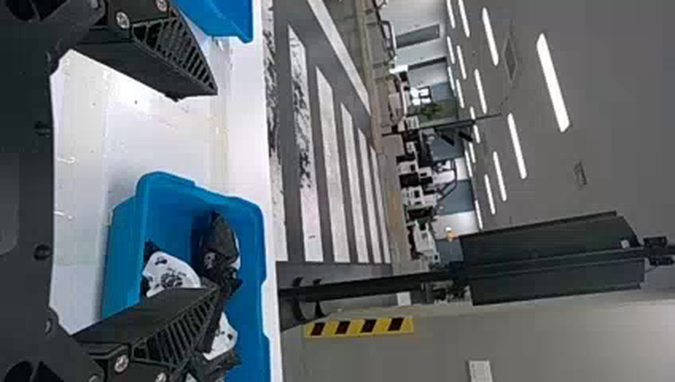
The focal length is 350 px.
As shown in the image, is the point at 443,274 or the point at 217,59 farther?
the point at 443,274

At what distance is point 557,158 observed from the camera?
14.934ft

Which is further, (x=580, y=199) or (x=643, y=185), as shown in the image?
(x=580, y=199)

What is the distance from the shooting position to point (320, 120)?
12.427 ft

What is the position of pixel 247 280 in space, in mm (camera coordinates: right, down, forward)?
(-146, 140, 529)

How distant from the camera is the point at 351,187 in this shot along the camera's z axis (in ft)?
15.07

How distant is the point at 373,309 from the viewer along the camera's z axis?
2.72 metres

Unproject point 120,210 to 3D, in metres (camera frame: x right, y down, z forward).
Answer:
(-0.248, 0.024, 0.382)

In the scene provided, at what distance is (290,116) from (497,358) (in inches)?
92.81

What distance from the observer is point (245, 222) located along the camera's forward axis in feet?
1.80

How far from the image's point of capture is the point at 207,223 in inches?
20.84

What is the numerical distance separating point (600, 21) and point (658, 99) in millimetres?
1002

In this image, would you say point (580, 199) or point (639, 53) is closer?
point (639, 53)

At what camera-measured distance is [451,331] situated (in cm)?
223.0

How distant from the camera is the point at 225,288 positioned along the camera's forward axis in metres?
0.48

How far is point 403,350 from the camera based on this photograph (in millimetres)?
2291

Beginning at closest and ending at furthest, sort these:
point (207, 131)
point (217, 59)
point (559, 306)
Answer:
point (207, 131)
point (217, 59)
point (559, 306)

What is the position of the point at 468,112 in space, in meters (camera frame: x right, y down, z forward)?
(2.606, -1.602, 7.145)

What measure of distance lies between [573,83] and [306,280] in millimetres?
3543

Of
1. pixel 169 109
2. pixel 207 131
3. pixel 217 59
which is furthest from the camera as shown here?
pixel 217 59

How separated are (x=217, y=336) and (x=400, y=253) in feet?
23.20

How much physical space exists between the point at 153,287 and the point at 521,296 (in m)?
1.65

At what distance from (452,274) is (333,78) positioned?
367.5 centimetres
